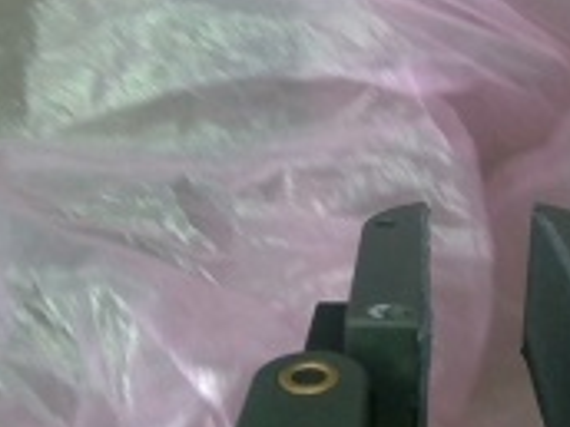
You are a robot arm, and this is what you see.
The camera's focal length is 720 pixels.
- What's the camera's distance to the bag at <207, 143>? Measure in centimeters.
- It's roughly 20.0 centimetres from the lens.
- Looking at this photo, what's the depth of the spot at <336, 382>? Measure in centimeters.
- 7.2 centimetres, roughly.
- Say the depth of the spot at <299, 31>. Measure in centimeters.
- Maybe 19.7 centimetres.
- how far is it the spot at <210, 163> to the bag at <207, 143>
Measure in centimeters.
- The distance is about 0.6 centimetres.
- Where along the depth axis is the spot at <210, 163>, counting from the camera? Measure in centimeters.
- Roughly 19.8 centimetres.
